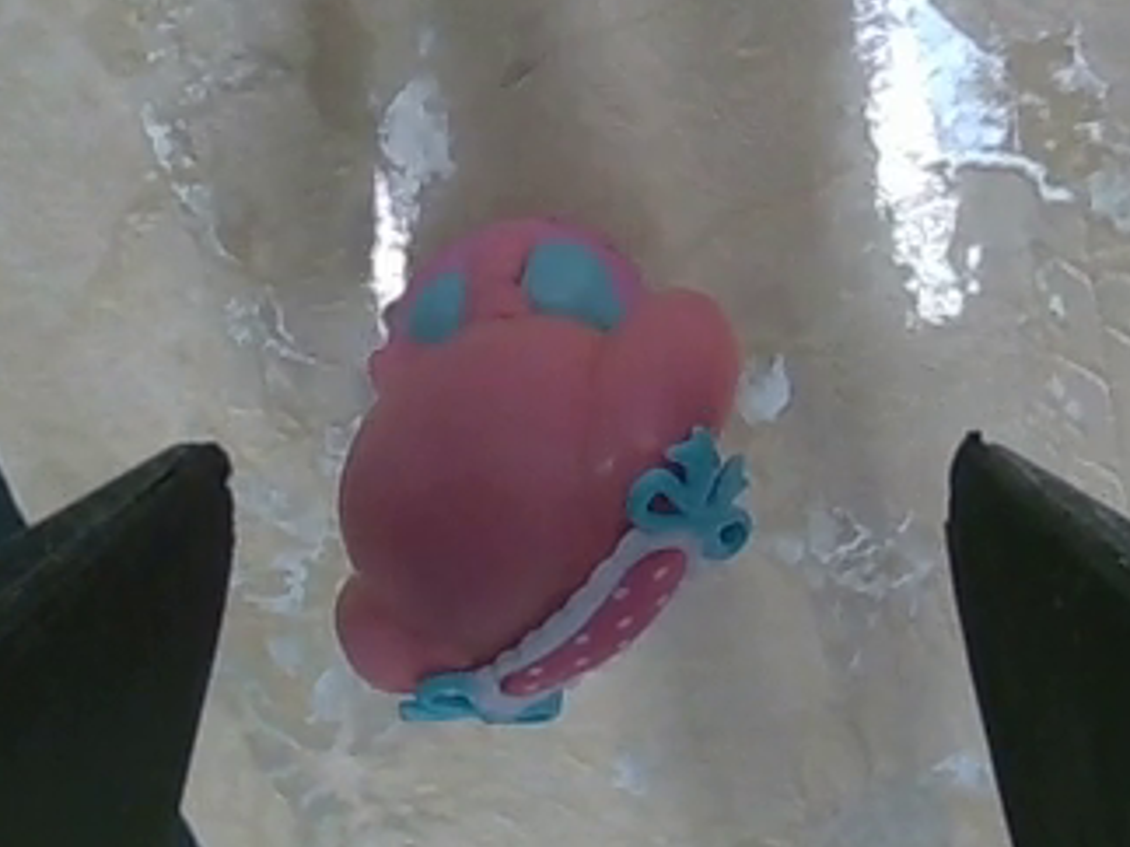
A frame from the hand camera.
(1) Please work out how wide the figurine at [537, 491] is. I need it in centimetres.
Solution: 4.3 centimetres
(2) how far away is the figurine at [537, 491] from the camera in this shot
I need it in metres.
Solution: 0.141 metres
